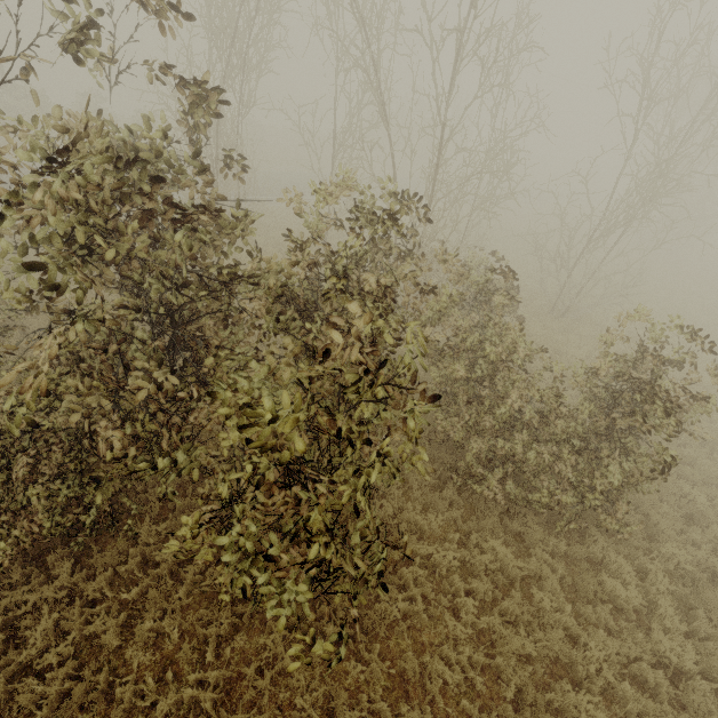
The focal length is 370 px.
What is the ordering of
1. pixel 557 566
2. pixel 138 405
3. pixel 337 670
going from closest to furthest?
pixel 138 405 < pixel 337 670 < pixel 557 566

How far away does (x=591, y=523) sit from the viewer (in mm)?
8392

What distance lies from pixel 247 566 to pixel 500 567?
633 cm

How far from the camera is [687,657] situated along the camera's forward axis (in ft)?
20.8

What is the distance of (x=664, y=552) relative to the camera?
794 cm

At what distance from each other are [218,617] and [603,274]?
25460 mm

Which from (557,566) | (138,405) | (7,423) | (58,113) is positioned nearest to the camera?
(7,423)

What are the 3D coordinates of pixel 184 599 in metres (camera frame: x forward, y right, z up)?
(6.29, -2.99, -4.13)

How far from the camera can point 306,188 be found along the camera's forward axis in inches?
1070

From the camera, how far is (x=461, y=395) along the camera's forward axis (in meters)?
7.29

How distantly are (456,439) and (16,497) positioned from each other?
7715 mm

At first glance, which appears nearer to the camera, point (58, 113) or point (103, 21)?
point (58, 113)

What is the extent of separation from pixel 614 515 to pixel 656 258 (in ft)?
87.3

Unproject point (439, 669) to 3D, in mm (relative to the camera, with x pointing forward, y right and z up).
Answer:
(5873, 1300, -4993)

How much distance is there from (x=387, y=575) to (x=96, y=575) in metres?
5.23

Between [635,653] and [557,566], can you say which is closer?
[635,653]

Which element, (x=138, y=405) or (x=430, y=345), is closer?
(x=138, y=405)

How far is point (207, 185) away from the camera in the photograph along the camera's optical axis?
456 centimetres

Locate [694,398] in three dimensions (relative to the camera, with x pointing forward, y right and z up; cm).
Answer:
(640, 591, -70)

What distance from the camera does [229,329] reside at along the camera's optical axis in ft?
19.4

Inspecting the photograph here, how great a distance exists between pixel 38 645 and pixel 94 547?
1537mm

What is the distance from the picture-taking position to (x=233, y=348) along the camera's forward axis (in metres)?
6.09
